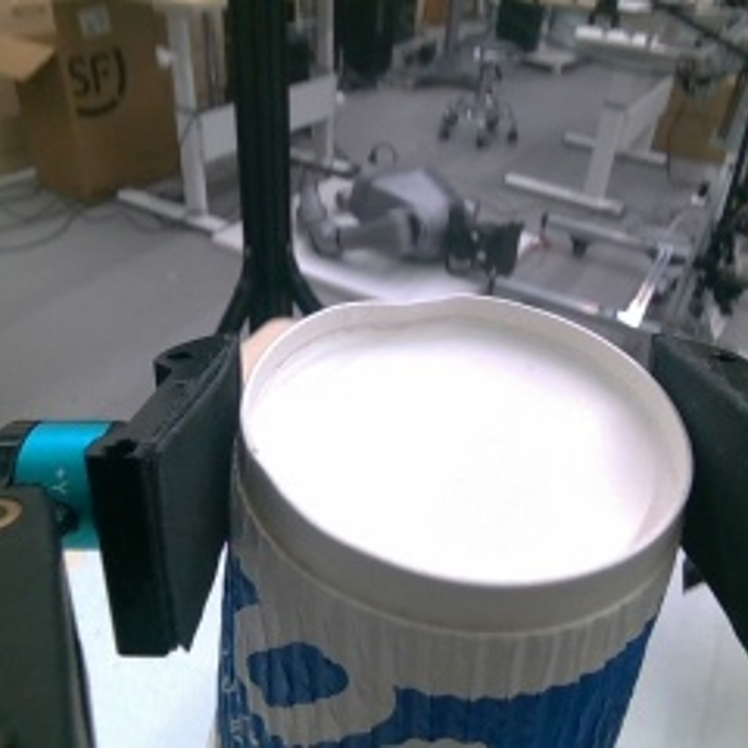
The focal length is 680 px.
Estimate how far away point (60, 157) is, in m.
2.38
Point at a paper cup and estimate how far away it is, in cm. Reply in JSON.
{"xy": [462, 472], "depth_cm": 9.0}
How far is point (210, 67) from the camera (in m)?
2.15
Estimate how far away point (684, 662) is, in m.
0.45
